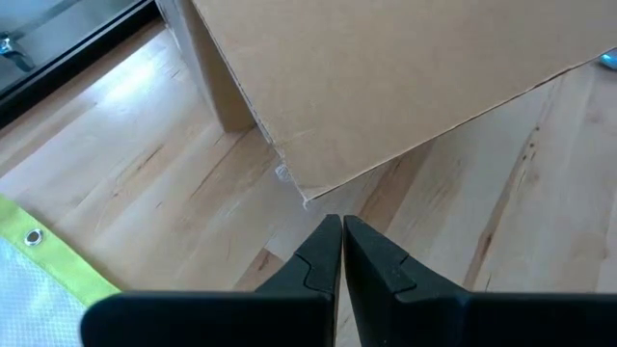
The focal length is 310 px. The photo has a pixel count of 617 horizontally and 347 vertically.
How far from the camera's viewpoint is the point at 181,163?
1.076 ft

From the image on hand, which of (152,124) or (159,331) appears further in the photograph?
(152,124)

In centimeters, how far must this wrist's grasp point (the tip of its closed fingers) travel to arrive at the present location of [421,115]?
8.6

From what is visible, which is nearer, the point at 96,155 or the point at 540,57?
the point at 540,57

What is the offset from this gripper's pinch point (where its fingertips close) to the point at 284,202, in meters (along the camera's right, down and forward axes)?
(-0.036, 0.007, 0.200)

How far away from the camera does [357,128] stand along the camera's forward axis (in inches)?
6.15

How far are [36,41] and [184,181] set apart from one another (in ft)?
0.963

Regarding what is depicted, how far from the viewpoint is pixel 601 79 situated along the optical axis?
397mm

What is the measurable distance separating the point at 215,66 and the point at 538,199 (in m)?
0.334

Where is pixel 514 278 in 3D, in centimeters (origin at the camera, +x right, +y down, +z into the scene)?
(18.3, 9.2, 27.8)

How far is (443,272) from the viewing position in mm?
280

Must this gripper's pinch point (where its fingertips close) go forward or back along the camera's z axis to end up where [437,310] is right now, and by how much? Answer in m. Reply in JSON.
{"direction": "back", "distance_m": 0.066}

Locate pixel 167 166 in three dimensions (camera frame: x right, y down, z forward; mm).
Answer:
(-151, -11, 326)

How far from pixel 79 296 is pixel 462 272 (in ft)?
1.102

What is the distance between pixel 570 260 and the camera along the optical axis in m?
0.286

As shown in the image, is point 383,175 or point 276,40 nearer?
point 276,40

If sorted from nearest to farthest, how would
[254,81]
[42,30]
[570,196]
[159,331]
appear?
[159,331] → [254,81] → [570,196] → [42,30]

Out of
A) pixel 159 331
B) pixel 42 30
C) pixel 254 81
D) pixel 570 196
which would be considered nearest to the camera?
pixel 159 331

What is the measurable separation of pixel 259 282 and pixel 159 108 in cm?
23.5

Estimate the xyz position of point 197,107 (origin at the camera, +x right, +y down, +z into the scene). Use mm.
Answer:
(-133, -80, 364)

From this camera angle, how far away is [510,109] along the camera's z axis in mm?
371

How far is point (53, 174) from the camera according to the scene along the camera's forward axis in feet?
1.047

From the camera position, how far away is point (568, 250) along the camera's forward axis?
0.291m

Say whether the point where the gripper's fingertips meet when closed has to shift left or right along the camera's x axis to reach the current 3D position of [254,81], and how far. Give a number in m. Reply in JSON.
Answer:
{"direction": "left", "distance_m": 0.039}

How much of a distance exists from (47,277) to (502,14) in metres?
0.401

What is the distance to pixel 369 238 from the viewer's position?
86mm

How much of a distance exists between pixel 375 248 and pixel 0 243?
1.209ft
